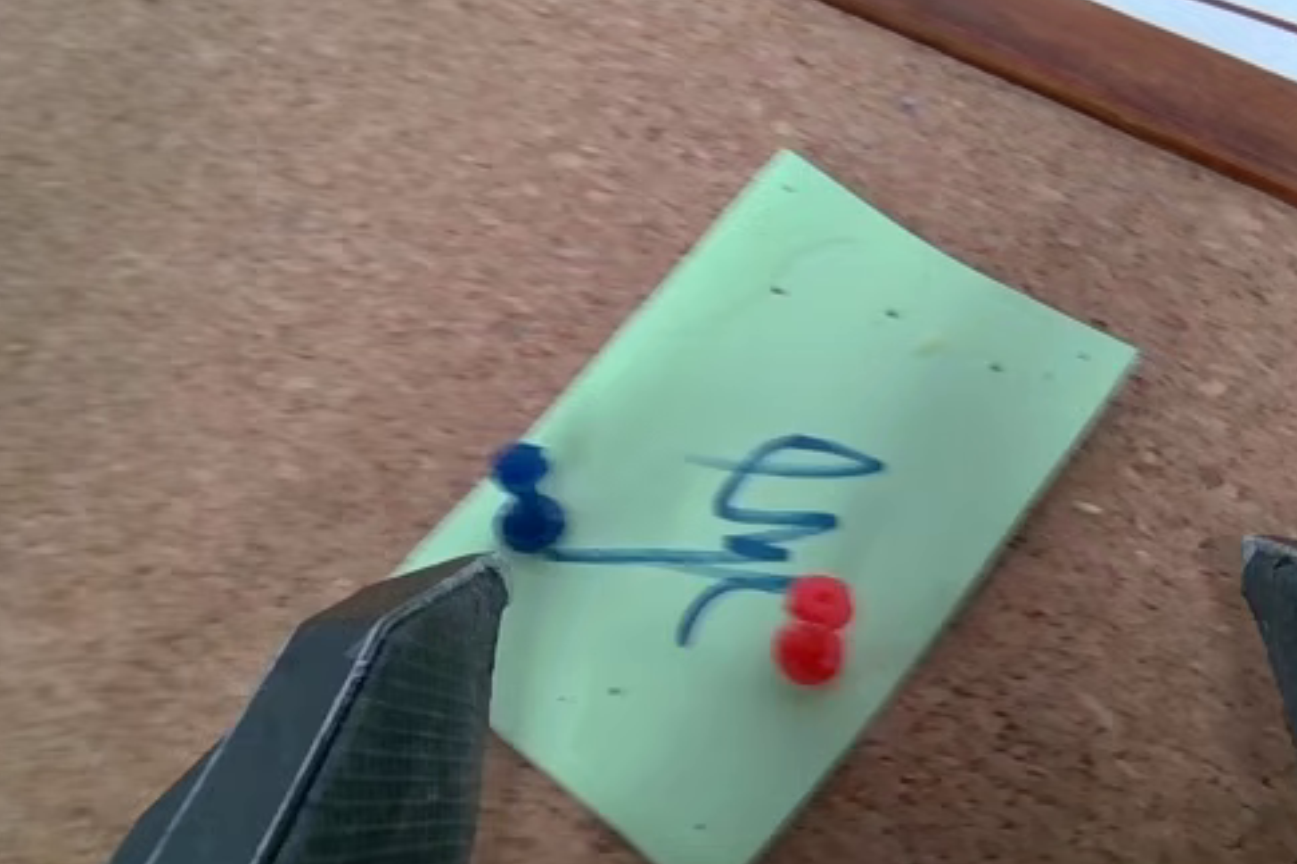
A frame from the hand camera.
Q: Roughly how long would you say the green note is, in centimetres?
A: 7.9 centimeters
